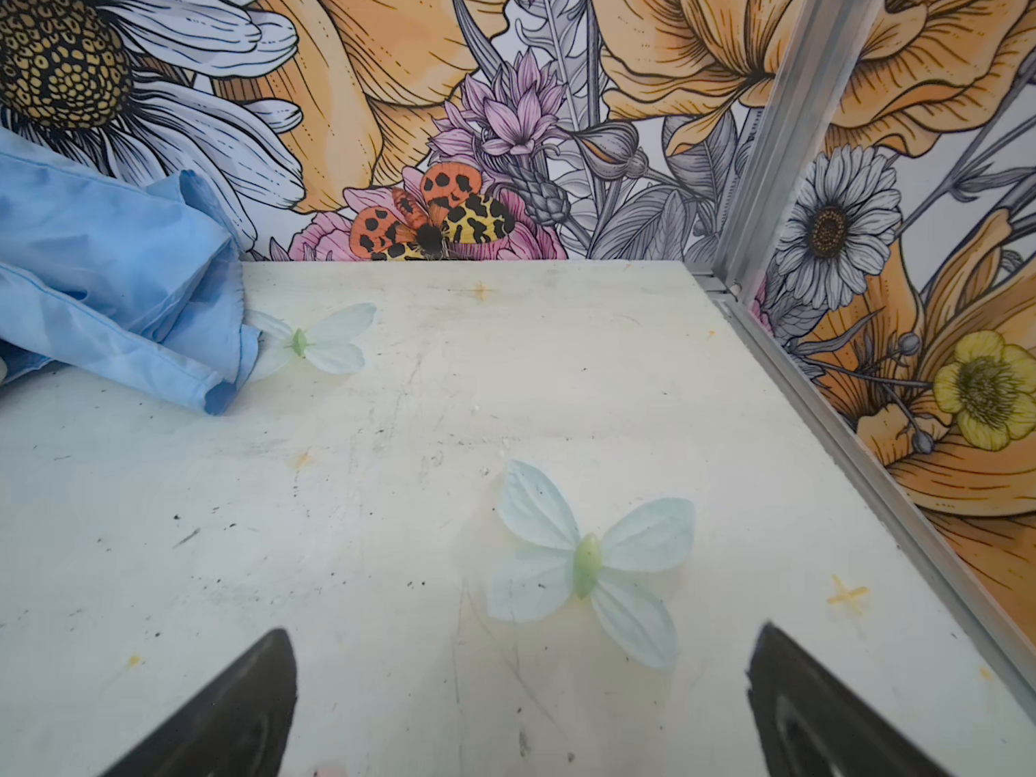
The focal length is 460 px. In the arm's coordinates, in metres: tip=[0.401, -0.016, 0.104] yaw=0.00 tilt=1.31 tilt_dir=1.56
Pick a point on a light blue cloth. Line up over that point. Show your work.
Light blue cloth: pixel (82, 266)
Going straight down, the gripper lands at: (502, 772)
Error right in the picture ≈ -0.290 m
Error up in the picture ≈ 0.248 m
Picture right, in the arm's axes = (cos(yaw), sin(yaw)) = (cos(0.00), sin(0.00)) = (1.000, 0.000)
Picture up, in the arm's axes = (-sin(yaw), cos(yaw)) = (0.000, 1.000)
Move = error right · picture right + error up · picture up = -0.290 · (1.000, 0.000) + 0.248 · (0.000, 1.000) = (-0.290, 0.248) m
New position = tip + move = (0.401, -0.016) + (-0.290, 0.248) = (0.111, 0.232) m
Distance to move = √((-0.290)² + 0.248²) = 0.382 m
Lined up before the move (within 0.02 m)? 0.382 ≥ 0.02, so no
